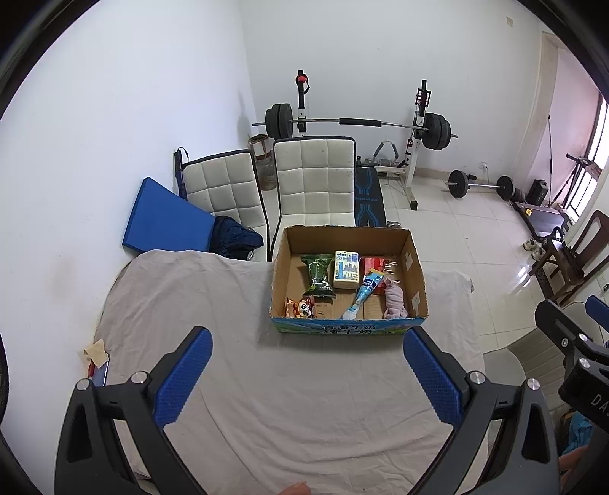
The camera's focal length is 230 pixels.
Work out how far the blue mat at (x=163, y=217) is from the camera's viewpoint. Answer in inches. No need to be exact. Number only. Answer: 32
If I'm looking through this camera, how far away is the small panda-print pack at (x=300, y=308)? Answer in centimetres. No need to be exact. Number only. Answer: 51
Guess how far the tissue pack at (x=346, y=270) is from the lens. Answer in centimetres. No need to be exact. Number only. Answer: 57
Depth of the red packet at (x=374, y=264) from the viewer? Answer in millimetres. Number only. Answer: 584
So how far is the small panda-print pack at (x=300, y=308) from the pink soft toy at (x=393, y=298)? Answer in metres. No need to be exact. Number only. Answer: 0.22
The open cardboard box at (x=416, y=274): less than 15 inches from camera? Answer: No.
